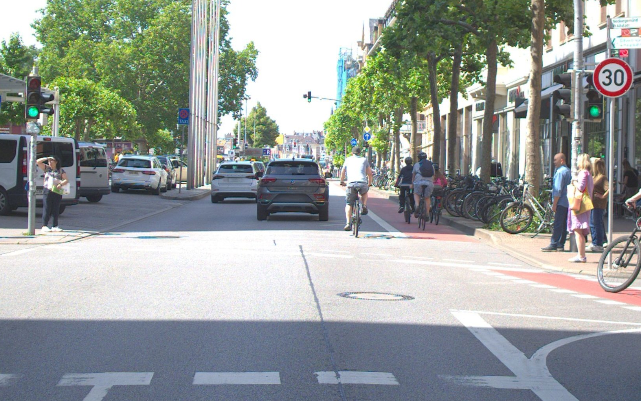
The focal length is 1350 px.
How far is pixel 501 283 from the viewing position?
1723 cm

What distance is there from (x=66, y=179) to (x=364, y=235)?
19.9 feet

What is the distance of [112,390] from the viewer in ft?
29.3

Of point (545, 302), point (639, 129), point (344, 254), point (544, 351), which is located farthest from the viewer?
point (639, 129)

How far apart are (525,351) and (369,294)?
3987mm

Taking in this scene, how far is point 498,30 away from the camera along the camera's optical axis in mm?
41695

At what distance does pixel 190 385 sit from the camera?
29.9 ft

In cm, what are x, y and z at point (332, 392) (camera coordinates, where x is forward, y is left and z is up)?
(888, -8, -125)

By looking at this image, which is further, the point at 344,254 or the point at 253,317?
the point at 344,254

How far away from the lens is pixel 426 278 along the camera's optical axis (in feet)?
57.6

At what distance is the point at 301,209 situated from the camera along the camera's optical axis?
32564 millimetres

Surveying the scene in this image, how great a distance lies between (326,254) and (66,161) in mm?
8238

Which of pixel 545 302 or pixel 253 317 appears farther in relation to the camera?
pixel 545 302

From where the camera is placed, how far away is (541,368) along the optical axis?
10.4 metres

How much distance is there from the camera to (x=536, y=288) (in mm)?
16830

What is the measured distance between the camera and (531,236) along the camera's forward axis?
26708 millimetres

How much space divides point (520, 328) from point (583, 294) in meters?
3.88

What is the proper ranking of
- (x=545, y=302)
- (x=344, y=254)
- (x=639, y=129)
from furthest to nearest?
1. (x=639, y=129)
2. (x=344, y=254)
3. (x=545, y=302)

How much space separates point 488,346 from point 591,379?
5.14ft

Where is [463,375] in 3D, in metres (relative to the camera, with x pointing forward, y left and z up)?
(9.80, -1.04, -1.26)

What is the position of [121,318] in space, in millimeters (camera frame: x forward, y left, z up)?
(12659, 1873, -1106)

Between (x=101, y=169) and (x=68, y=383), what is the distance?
3154cm
